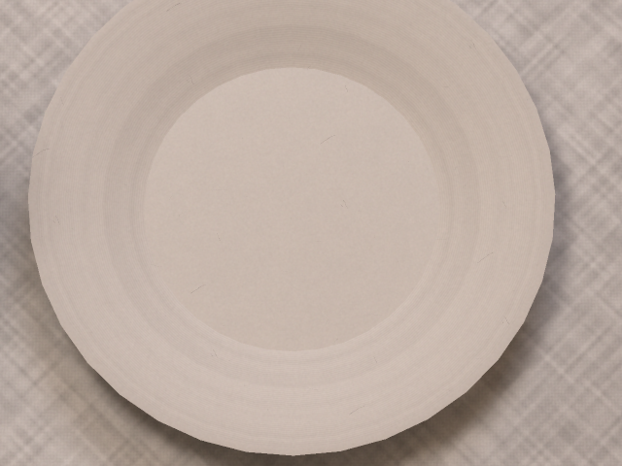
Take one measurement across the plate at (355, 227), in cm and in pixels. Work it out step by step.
Physical size ~ 19.4 cm
Edge pixels: (30, 227), (552, 227)
Size in pixels = 552 - 30 = 522 px
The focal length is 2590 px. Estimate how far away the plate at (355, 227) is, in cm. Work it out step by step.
Distance from the camera = focal length * physical size / size in pixels = 2590 * 19.4 / 522 = 96.3 cm
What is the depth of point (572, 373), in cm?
97.1
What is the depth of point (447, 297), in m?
0.969
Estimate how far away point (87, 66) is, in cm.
98.1
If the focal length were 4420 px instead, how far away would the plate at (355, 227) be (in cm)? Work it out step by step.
Distance from the camera = focal length * physical size / size in pixels = 4420 * 19.4 / 522 = 164.3 cm
